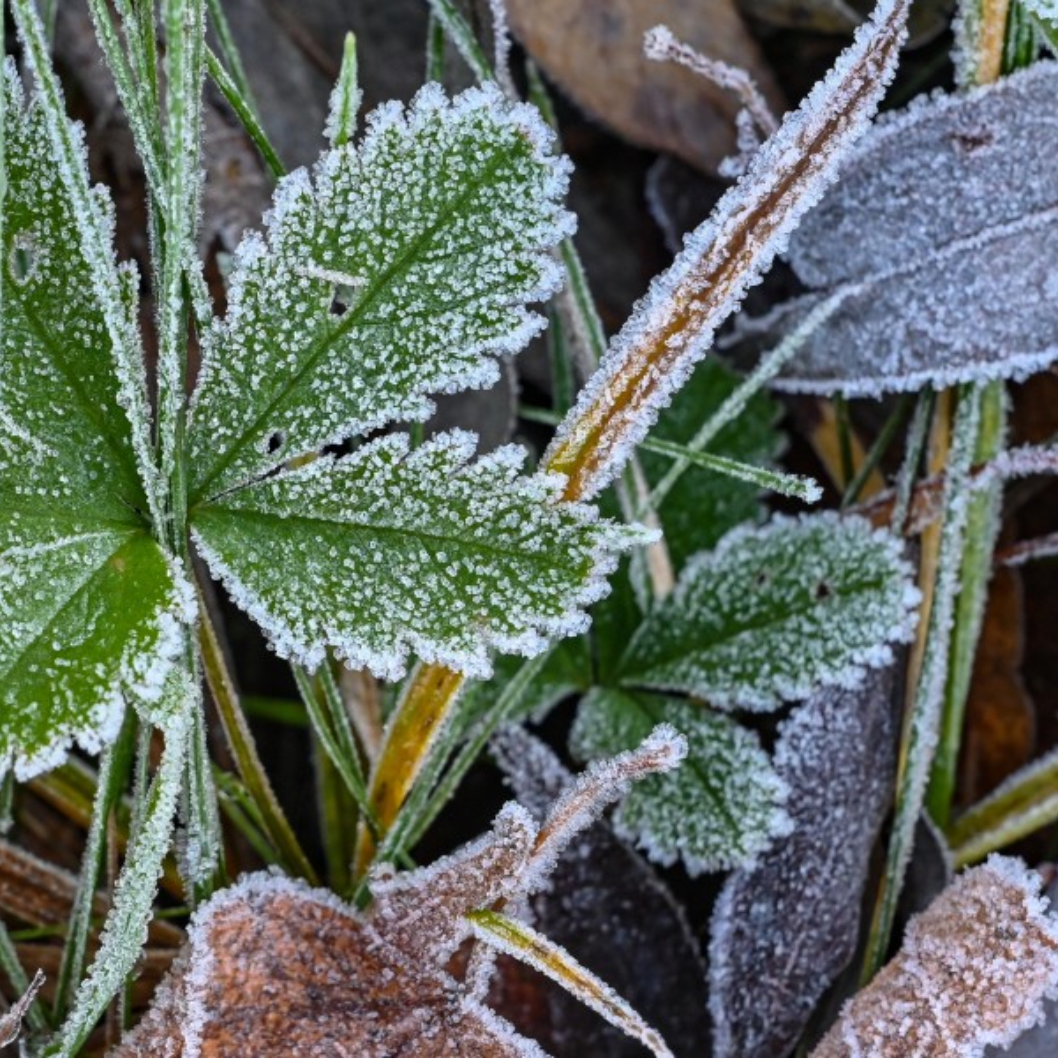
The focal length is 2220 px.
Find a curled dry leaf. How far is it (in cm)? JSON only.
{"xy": [956, 245], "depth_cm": 18.6}
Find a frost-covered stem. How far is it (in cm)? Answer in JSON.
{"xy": [924, 662], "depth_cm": 18.8}
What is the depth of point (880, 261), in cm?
18.9
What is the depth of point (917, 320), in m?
0.189
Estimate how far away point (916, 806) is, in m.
0.189
